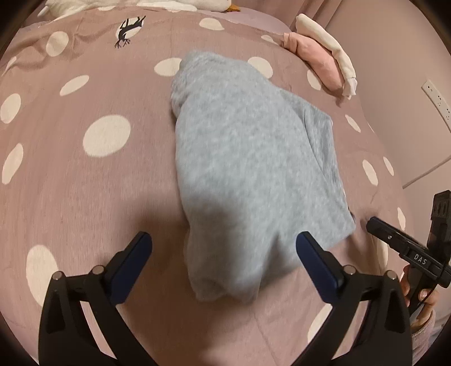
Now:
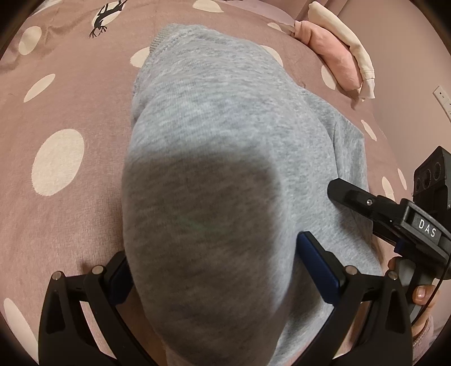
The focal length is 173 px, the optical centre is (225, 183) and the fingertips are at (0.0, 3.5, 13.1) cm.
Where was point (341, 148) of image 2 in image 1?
[311, 127]
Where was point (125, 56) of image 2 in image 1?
[150, 65]
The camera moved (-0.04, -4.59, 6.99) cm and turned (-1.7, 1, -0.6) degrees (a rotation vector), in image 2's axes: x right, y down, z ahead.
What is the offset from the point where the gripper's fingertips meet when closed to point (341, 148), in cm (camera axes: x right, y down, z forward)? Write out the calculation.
In image 1: (311, 127)
Lens distortion: too large to triangulate
Depth ~ 13.7 cm
Right of the camera ~ 11.1 cm
Down from the camera ~ -3.4 cm
From the fingertips = (right, down, depth) - fingertips = (11.1, -3.4, 13.7) - (0.0, 3.5, 13.1) = (11.1, -6.9, 0.6) cm
Is that point where the fingertips would close? no
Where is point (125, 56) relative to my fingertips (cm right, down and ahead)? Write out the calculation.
In image 1: (150, 65)
Lens distortion: too large to triangulate
Depth ~ 16.3 cm
Right of the camera ~ -14.3 cm
Down from the camera ~ -18.1 cm
From the fingertips = (right, down, depth) - fingertips = (-14.3, -18.1, 16.3) - (0.0, 3.5, 13.1) = (-14.3, -21.6, 3.2) cm
Is that point where the fingertips would close? no
